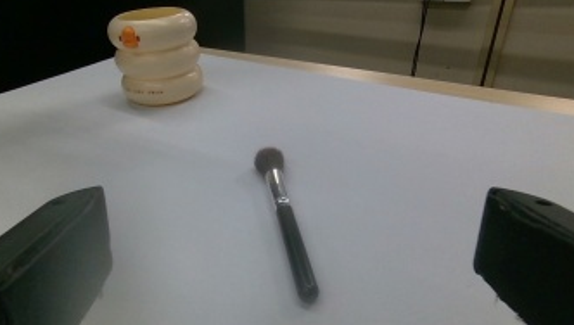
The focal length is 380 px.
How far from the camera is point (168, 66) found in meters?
0.424

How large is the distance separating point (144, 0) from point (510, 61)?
1236 mm

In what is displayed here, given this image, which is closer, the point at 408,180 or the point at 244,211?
the point at 244,211

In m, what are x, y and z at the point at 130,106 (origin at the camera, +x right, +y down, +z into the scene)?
(-0.194, -0.070, 0.453)

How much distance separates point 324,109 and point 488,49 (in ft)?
4.025

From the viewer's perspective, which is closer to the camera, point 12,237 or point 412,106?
point 12,237

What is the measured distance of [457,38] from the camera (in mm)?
1420

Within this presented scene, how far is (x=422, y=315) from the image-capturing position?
0.640ft

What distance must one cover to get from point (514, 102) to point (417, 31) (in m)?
1.115

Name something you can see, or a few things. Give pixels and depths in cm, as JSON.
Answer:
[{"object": "brush", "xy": [287, 222], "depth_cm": 24.4}, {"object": "cup", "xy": [153, 56], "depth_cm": 41.4}]

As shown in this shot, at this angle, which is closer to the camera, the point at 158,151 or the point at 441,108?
the point at 158,151

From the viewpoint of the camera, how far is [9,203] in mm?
287

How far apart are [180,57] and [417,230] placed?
32.2cm

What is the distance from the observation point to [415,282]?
0.213m

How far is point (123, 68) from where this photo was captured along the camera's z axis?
42.6 cm

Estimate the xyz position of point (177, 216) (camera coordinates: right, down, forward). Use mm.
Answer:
(-81, 40, 268)

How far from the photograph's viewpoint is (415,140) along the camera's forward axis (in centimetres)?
35.3

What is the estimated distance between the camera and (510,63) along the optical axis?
138.4 centimetres
